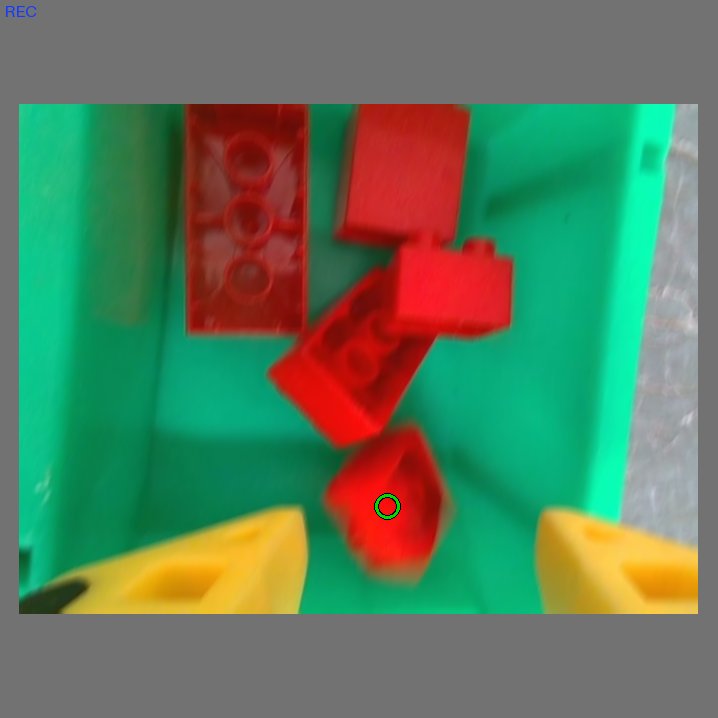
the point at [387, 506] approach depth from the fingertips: 1 inch
